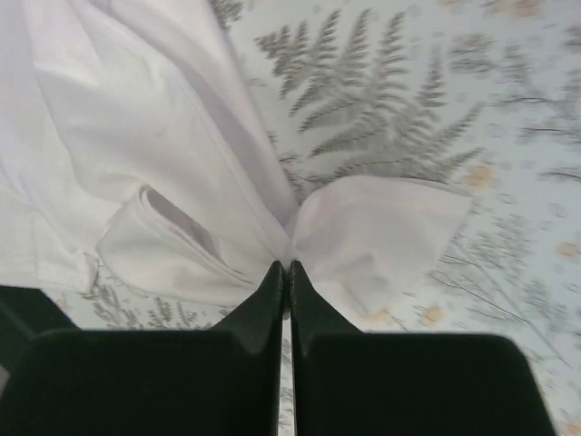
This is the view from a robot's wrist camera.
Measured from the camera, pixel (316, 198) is 0.25 m away.
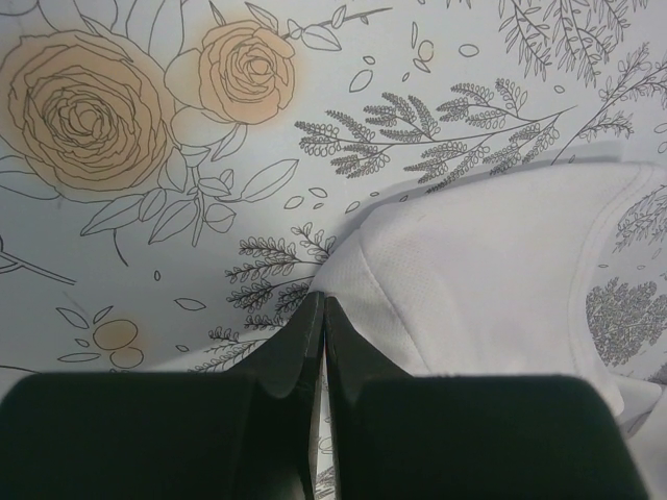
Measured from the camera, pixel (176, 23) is 0.10 m away.
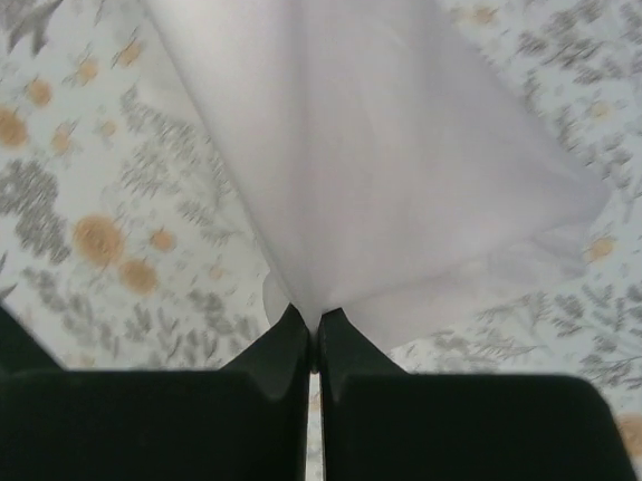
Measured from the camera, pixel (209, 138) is 0.31 m away.
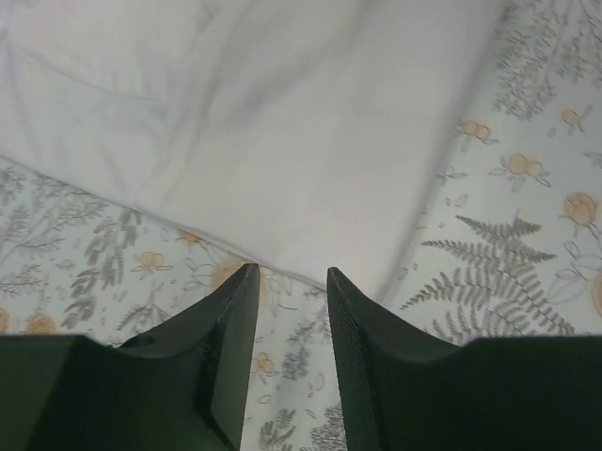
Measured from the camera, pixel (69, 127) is 0.29 m away.
